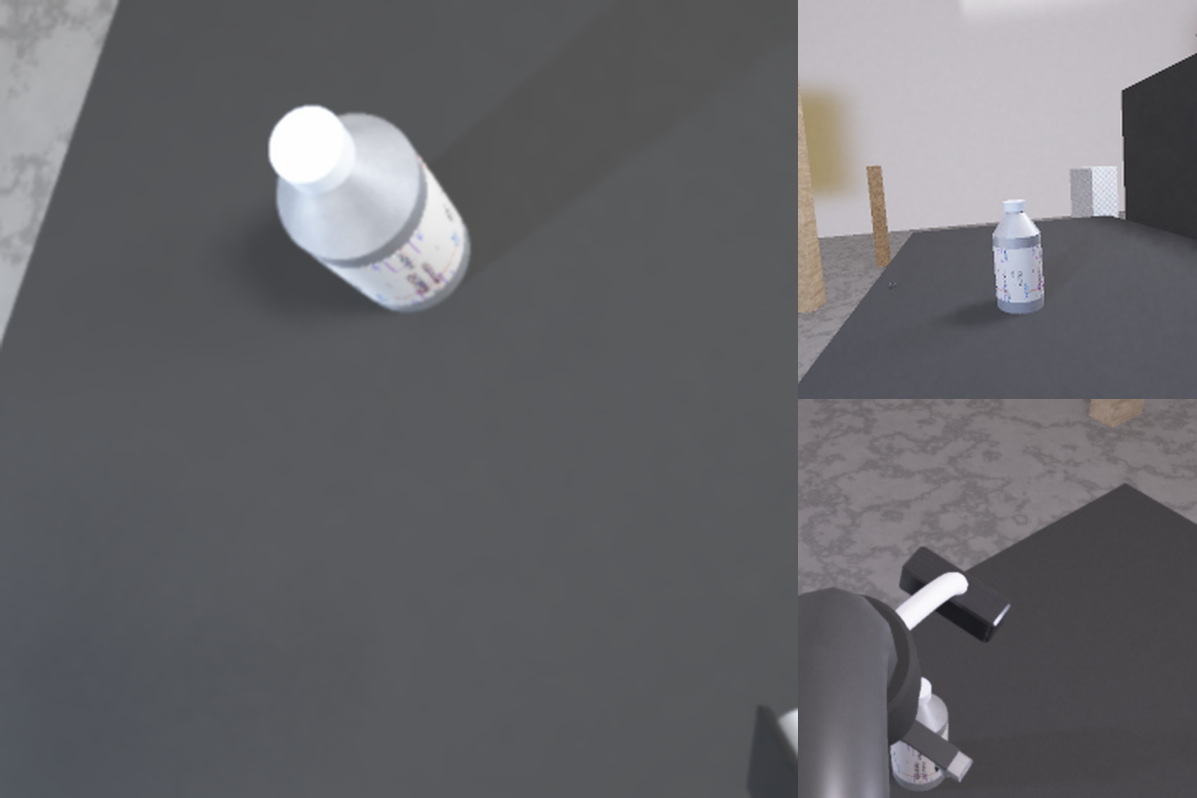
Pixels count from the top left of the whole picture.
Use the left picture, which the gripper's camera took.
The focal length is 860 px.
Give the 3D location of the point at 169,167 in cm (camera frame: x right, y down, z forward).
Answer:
(-13.7, -13.9, 52.0)

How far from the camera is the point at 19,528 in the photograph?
51.9cm

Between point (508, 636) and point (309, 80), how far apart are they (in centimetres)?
32.9

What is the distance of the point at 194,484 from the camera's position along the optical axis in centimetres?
48.9

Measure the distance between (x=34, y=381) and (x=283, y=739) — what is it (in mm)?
258

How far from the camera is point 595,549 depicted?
1.378ft

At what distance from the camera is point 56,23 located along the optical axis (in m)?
1.363

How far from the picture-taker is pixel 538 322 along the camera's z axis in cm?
44.2

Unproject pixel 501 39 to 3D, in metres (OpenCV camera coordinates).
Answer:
(0.057, -0.197, 0.468)

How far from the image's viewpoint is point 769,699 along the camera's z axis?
389mm

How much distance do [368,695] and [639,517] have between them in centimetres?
16.5

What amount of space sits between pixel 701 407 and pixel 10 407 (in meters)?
0.401

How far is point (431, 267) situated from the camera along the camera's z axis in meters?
0.414

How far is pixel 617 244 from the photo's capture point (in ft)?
1.428

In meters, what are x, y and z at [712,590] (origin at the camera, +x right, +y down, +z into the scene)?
(0.148, 0.091, 0.402)

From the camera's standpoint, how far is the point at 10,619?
513mm
